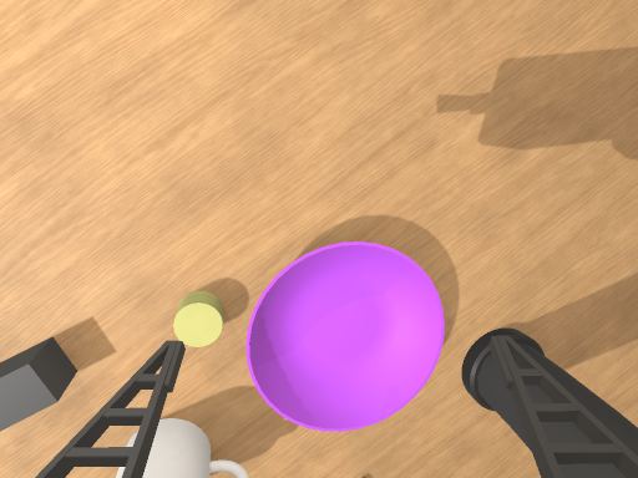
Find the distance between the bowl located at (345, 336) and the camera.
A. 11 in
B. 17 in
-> B.
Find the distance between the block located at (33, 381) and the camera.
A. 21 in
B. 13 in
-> B.
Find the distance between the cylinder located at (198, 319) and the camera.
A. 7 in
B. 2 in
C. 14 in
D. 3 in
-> C.
